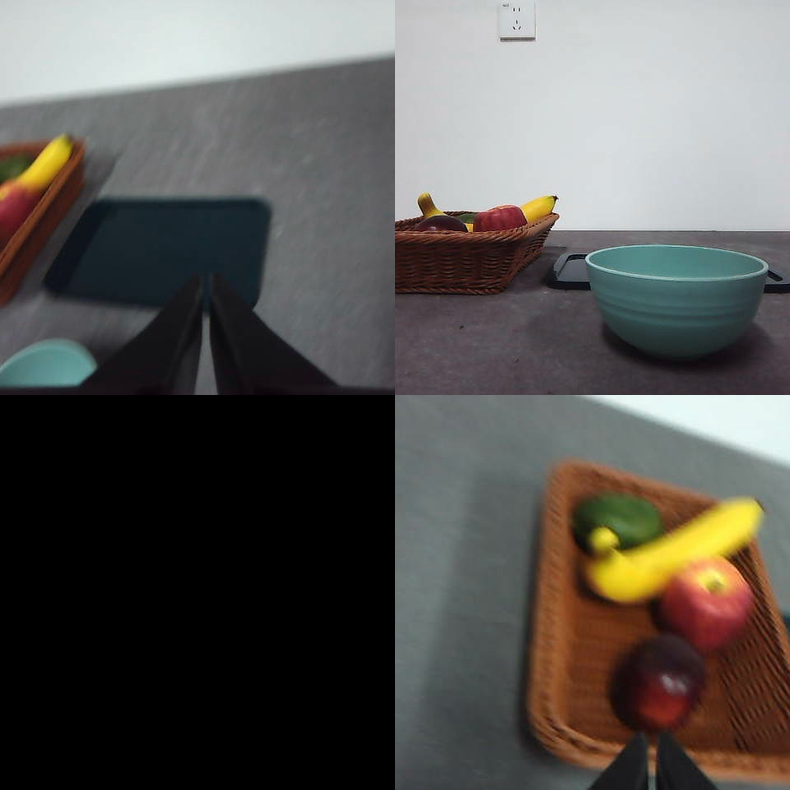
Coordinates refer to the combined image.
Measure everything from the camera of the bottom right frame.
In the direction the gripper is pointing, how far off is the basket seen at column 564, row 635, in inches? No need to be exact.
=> 9 in
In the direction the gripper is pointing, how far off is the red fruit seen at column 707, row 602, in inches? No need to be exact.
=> 10 in
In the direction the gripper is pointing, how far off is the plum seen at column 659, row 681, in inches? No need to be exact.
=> 7 in
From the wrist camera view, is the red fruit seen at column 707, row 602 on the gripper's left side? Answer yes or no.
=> no
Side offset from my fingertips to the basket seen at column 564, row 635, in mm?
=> left 61 mm
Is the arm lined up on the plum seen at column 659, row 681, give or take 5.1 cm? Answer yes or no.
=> no
